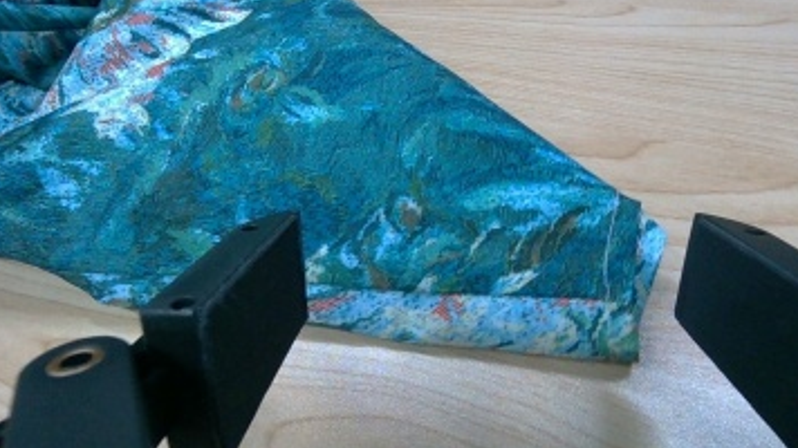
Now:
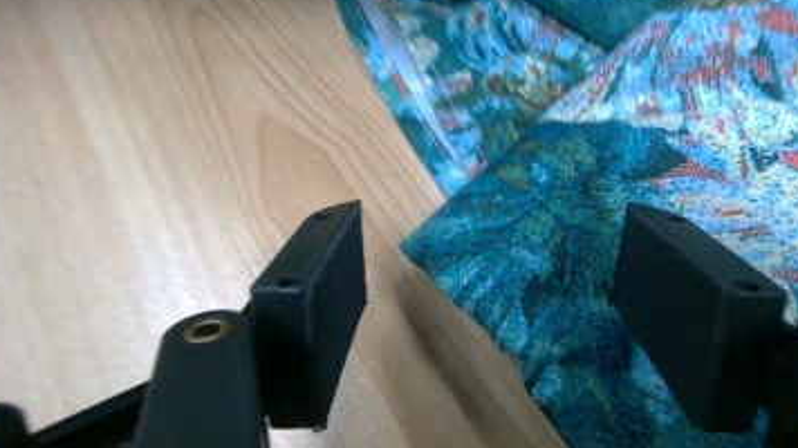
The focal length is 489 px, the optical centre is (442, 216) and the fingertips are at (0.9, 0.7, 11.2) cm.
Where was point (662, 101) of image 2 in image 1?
[98, 88]
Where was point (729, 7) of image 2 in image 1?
[112, 24]
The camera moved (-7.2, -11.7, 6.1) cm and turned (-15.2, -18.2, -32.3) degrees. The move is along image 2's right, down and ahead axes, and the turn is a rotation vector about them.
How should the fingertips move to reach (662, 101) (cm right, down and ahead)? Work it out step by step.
Match in image 1: (98, 88)
Lens distortion: small
Corrected for the turn = (98, 88) rotated by (15.2, 18.2, 32.3) degrees = (406, -163)
Parallax in y = -163 - 101 = -264 px
Pixels from centre = -163 - 216 = -379 px
Depth = (focal length * move down - pixels from centre * move ahead) / parallax = (489 * (-11.7) - (-379) * 6.1) / (-264) = (-5721.3 - (-2311.9)) / (-264) = -3409.4 / (-264) = 12.9 cm
Right of the camera = (x - centre x) * depth / focal length = (662 - 442) * 12.9 / 489 = 5.8 cm
Down from the camera = (y - centre y) * depth / focal length = (101 - 216) * 12.9 / 489 = -3.0 cm
From the fingertips = (right, down, depth) - fingertips = (5.8, -3.0, 12.9) - (0.9, 0.7, 11.2) = (4.9, -3.7, 1.7) cm
Would closing now pinch that exact spot? no
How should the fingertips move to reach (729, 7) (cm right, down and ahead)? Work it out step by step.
Match in image 1: (112, 24)
Lens distortion: small
Corrected for the turn = (112, 24) rotated by (15.2, 18.2, 32.3) degrees = (449, -230)
Parallax in x = 449 - 729 = -280 px
Pixels from centre = 449 - 442 = 7 px
Depth = (focal length * move right - pixels from centre * move ahead) / parallax = (489 * (-7.2) - 7 * 6.1) / (-280) = (-3520.8 - 42.7) / (-280) = -3563.5 / (-280) = 12.7 cm
Right of the camera = (x - centre x) * depth / focal length = (729 - 442) * 12.7 / 489 = 7.5 cm
Down from the camera = (y - centre y) * depth / focal length = (7 - 216) * 12.7 / 489 = -5.4 cm
From the fingertips = (right, down, depth) - fingertips = (7.5, -5.4, 12.7) - (0.9, 0.7, 11.2) = (6.6, -6.1, 1.5) cm
Would closing now pinch that exact spot? no
